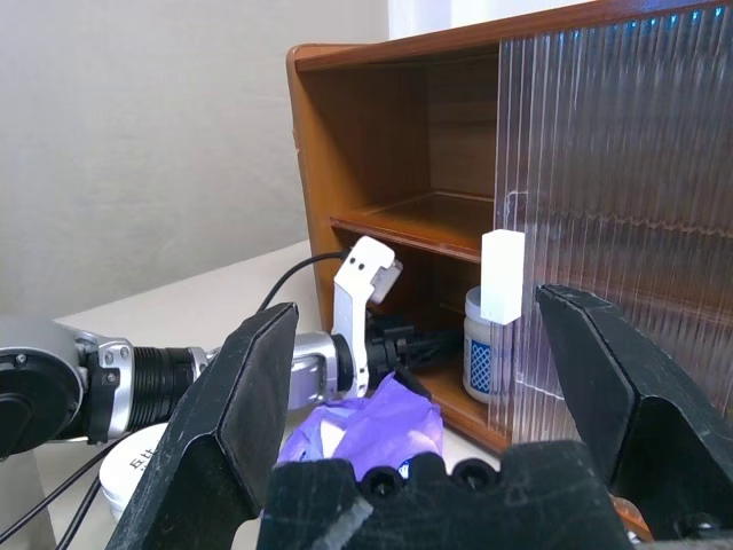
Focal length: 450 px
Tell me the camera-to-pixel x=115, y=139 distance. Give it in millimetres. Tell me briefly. Roughly 730 mm from the viewpoint.
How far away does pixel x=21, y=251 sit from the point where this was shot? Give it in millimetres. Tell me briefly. I'd estimate 692 mm.
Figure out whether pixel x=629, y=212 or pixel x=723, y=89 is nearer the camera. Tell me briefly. Pixel x=723, y=89, I think.
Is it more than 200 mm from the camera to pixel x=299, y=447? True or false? true
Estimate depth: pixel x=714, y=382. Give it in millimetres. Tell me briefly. The camera is 218 mm from pixel x=714, y=382.
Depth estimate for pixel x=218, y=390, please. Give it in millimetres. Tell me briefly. Its depth is about 74 mm.
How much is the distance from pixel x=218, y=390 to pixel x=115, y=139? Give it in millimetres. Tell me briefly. Just about 795 mm.
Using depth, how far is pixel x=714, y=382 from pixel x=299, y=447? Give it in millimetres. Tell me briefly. They're about 216 mm apart.
